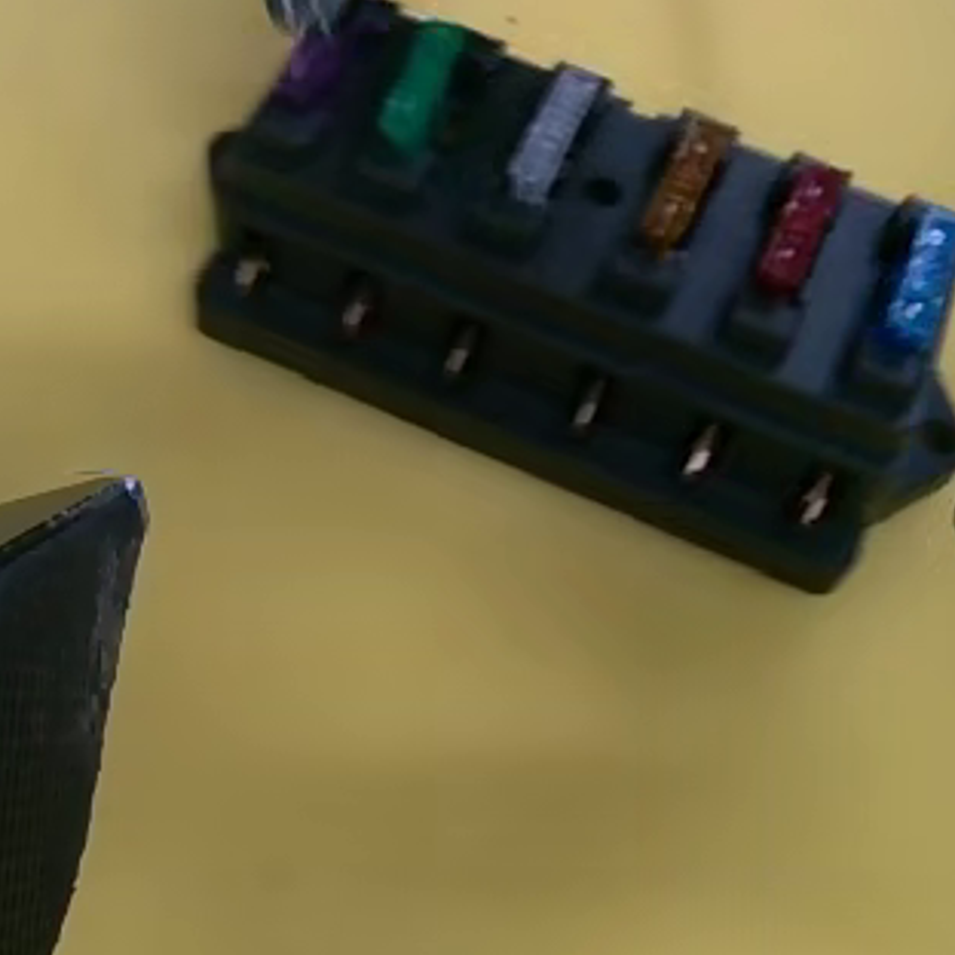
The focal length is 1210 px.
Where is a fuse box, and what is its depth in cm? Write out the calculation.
Location: (665, 316)
Edge pixels: (524, 466), (660, 118)
Size in the image = sqrt((660 - 524)^2 + (466 - 118)^2) = 374 px
True size: about 4.9 cm
Depth = focal length * true size / size in the image = 1210 * 4.9 / 374 = 15.9 cm
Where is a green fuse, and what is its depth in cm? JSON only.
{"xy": [414, 105], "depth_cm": 14.9}
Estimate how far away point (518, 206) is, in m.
0.146
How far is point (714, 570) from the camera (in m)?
0.159
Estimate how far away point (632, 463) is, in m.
0.156
